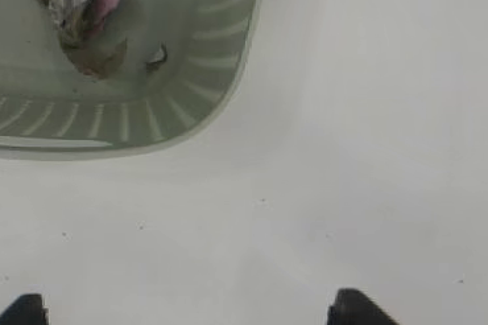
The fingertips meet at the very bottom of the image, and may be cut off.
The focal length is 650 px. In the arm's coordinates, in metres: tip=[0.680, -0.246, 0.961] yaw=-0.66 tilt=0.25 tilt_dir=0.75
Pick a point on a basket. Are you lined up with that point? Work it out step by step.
Basket: at (222, 81)
Where the gripper would land: (162, 164)
Offset right in the image: about 0.017 m
Offset up in the image: about 0.040 m
Image right, in the arm's axes = (cos(yaw), sin(yaw)) = (cos(-0.66), sin(-0.66)) = (0.790, -0.613)
Image up, in the arm's axes = (-sin(yaw), cos(yaw)) = (0.613, 0.790)
Move = offset right * image right + offset up * image up = 0.017 * (0.790, -0.613) + 0.040 * (0.613, 0.790) = (0.038, 0.021) m
Goal = tip + move = (0.680, -0.246) + (0.038, 0.021) = (0.718, -0.225) m
Distance to move = sqrt(0.038^2 + 0.021^2) = 0.043 m
Lined up (within 0.02 m)? 0.043 >= 0.02, so no
